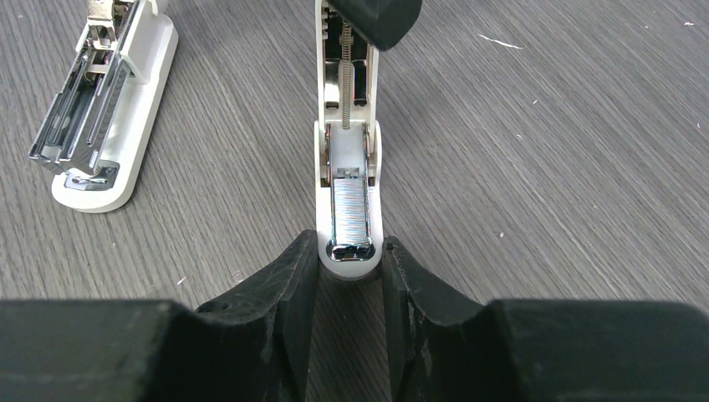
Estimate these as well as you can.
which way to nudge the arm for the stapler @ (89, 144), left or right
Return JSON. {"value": "left"}
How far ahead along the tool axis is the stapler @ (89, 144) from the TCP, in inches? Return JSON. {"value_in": 0.8}
